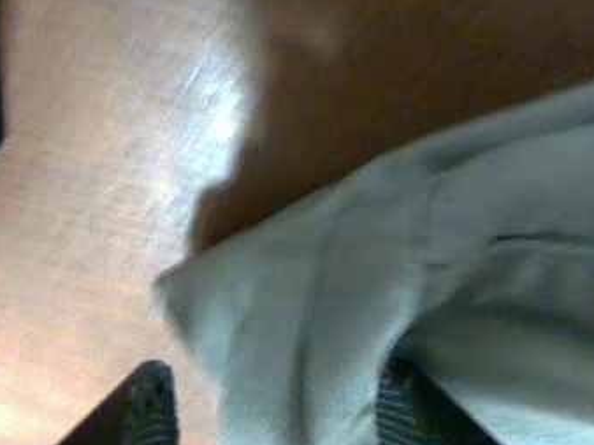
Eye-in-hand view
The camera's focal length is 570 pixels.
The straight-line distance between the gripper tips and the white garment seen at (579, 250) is 5.7 centimeters.
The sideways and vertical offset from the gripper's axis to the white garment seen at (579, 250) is 5.2 centimeters right and 2.0 centimeters up.
